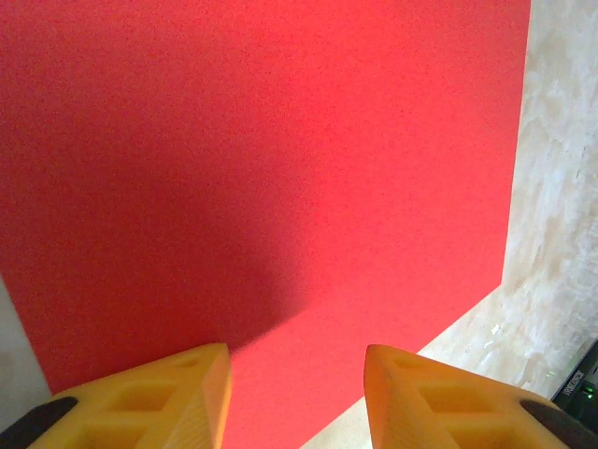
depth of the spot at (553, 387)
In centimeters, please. Approx. 33.5 cm.
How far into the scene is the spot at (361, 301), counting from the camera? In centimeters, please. Approx. 12.3 cm.
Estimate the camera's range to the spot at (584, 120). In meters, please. Approx. 0.224 m.
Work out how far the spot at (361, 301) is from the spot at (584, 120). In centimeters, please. Approx. 20.7 cm.
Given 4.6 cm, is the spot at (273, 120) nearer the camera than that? No.
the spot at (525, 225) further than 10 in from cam No.
